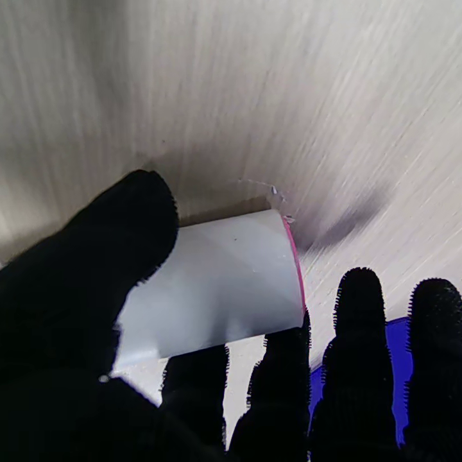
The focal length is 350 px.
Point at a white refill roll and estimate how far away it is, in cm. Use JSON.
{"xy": [222, 296], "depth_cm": 11.1}
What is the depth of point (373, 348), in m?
0.127
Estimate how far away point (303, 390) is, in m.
0.129
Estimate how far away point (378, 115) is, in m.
0.112
